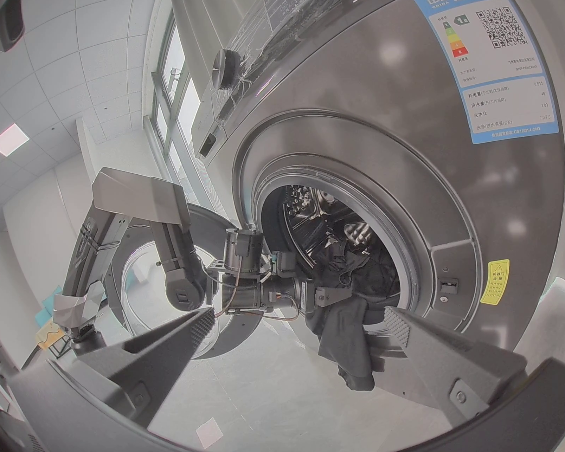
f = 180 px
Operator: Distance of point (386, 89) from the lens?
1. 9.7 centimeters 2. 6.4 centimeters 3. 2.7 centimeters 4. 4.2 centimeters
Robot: 1
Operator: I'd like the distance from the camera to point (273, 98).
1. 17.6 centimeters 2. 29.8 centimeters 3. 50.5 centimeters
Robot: 1
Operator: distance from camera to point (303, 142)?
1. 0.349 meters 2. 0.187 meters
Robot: 2
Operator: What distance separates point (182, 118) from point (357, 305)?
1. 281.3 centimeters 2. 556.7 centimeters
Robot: 1
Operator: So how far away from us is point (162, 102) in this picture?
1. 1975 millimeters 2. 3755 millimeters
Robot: 1
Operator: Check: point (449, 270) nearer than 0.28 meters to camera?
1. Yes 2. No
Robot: 1
